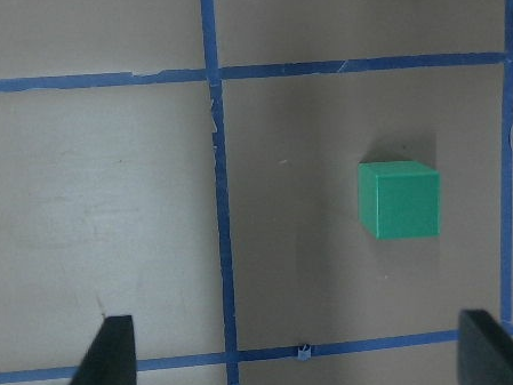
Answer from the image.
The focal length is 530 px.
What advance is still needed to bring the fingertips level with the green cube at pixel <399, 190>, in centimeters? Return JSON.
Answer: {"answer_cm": 23.0}
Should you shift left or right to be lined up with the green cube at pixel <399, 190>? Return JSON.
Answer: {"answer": "right"}
